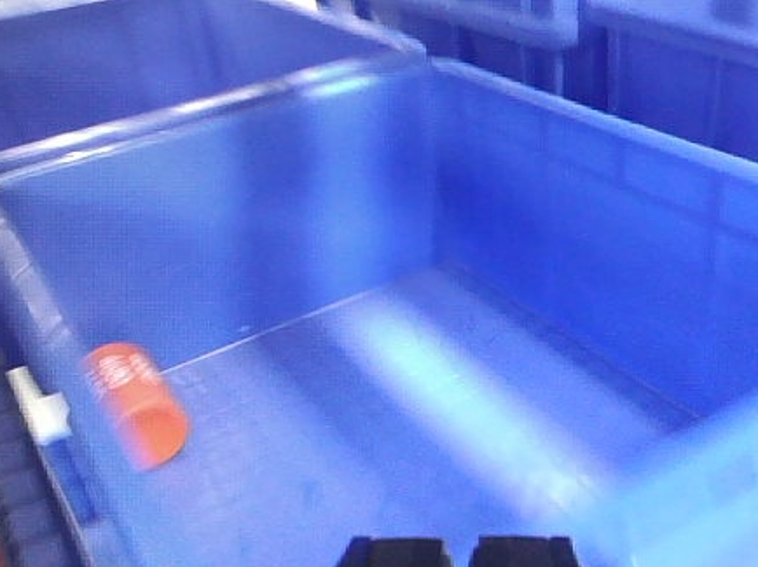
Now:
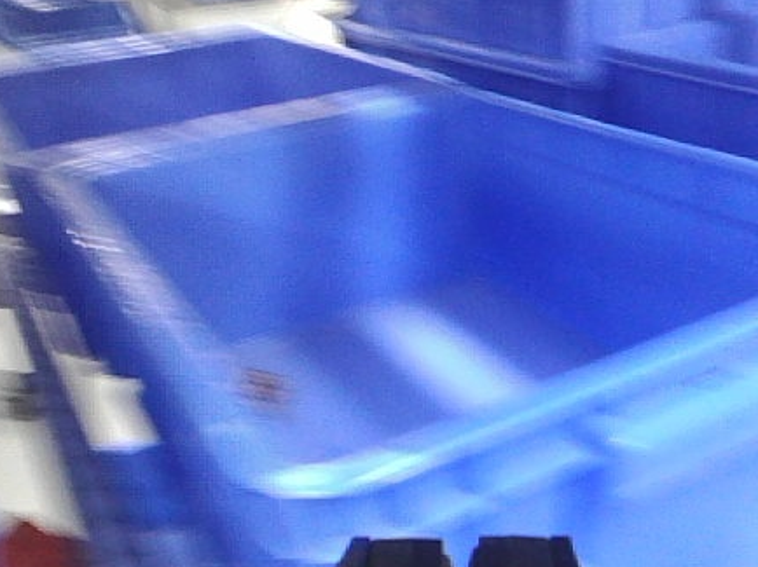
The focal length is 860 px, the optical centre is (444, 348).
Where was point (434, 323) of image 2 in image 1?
[410, 320]
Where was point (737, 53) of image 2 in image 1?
[737, 12]
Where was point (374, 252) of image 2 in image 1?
[343, 242]
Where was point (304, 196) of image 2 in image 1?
[264, 186]
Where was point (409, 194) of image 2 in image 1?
[380, 178]
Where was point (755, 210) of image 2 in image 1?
out of view
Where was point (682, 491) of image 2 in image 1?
out of view
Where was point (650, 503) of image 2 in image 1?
out of view
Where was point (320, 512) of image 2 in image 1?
out of view
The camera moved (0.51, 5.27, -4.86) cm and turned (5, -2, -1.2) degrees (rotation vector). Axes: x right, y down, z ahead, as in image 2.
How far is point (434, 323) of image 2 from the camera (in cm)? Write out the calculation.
Match in image 1: (410, 320)
Lens distortion: small
Without the rotation = (410, 320) rotated by (-5, 2, 1.2) degrees = (440, 395)
Disparity in y = 395 - 323 = 72 px
Pixels from centre = 395 - 348 = 47 px
Depth = (focal length * move down - pixels from centre * move ahead) / disparity = (860 * 5.27 - 47 * (-4.86)) / 72 = (4532.2 - (-228.42)) / 72 = 4760.62 / 72 = 66.1 cm
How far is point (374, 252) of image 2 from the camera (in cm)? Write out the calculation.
Match in image 1: (343, 242)
Lens distortion: small
Without the rotation = (343, 242) rotated by (-5, 2, 1.2) degrees = (375, 316)
Disparity in y = 316 - 252 = 64 px
Pixels from centre = 316 - 348 = -32 px
Depth = (focal length * move down - pixels from centre * move ahead) / disparity = (860 * 5.27 - (-32) * (-4.86)) / 64 = (4532.2 - 155.52) / 64 = 4376.68 / 64 = 68.4 cm
